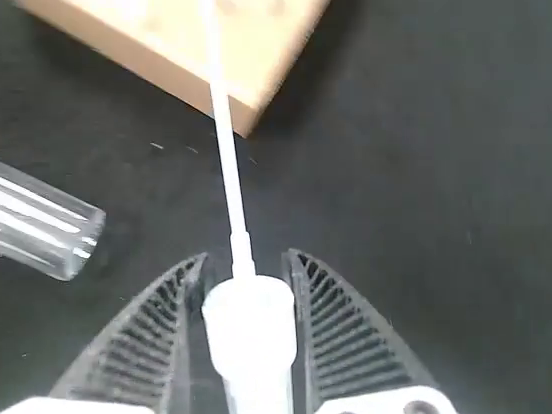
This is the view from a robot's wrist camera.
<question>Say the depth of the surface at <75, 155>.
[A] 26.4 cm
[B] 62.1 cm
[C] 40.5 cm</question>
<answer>[A]</answer>
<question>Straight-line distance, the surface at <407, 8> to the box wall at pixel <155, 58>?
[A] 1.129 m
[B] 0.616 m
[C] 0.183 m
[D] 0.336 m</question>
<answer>[C]</answer>
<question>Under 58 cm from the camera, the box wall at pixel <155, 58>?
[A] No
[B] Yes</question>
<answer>[B]</answer>
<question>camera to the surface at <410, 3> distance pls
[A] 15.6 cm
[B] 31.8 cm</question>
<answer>[B]</answer>
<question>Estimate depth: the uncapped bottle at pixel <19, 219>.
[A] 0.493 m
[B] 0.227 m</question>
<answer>[B]</answer>
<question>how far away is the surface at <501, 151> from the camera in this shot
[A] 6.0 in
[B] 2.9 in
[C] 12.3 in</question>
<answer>[C]</answer>
